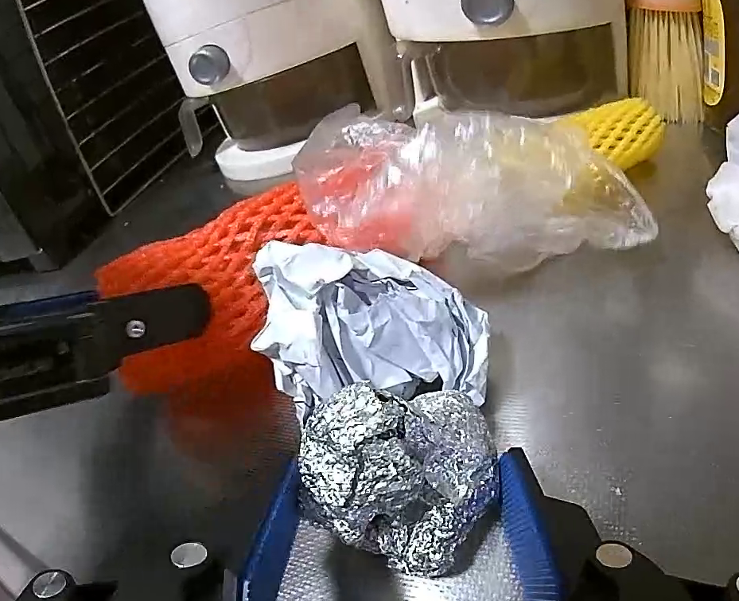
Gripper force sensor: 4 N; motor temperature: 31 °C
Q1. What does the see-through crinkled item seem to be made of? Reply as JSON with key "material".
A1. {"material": "plastic"}

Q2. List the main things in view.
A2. foil, crumpled paper, clear plastic, red netting, yellow netting, bristle brush, white containers

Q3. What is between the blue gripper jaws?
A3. crumpled silver foil

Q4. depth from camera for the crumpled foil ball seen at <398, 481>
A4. 102 millimetres

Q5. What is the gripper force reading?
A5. The gripper force sensor reads 4 N.

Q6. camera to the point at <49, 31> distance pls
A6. 277 millimetres

